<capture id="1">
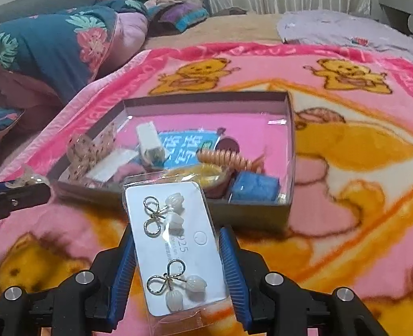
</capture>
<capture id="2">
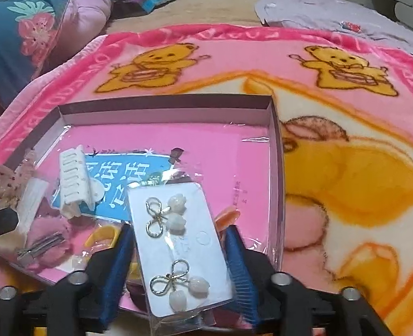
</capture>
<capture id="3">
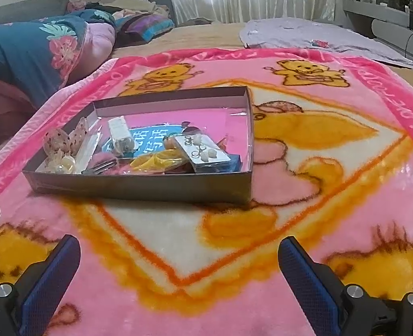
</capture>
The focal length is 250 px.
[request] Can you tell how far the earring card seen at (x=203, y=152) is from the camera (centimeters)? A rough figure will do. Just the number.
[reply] 25
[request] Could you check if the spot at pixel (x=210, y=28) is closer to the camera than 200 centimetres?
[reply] Yes.
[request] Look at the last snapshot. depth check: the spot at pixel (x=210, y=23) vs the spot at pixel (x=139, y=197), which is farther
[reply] spot at pixel (x=210, y=23)
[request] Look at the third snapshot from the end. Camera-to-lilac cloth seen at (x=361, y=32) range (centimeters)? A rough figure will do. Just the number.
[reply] 81
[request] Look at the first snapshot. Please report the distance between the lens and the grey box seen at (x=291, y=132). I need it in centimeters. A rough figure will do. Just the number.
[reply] 28
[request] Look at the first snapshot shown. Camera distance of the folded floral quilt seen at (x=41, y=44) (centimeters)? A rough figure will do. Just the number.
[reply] 44
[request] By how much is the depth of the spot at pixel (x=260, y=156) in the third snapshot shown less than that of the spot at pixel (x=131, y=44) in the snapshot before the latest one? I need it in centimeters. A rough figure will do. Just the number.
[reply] 23
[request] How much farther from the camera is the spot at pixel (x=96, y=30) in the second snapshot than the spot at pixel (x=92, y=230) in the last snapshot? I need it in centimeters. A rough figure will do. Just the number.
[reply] 48
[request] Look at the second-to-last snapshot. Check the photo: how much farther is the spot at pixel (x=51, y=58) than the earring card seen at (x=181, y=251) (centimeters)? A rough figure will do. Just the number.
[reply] 40
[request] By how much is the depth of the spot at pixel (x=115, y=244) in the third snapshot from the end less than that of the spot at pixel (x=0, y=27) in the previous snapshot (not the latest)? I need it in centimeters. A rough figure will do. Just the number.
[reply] 9
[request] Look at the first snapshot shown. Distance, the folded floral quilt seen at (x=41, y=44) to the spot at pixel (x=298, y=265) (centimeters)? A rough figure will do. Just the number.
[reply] 66
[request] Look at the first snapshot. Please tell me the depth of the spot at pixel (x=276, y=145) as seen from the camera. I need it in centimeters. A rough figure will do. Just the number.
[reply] 31
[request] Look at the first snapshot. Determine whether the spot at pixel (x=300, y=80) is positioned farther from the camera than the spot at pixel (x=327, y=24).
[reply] No.
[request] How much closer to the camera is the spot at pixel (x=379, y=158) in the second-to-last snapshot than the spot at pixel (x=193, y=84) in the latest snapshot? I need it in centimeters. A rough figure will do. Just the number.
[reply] 31
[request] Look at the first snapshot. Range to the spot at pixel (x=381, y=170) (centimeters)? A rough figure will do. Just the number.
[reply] 25
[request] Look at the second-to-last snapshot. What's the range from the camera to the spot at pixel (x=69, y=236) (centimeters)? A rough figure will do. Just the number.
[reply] 19
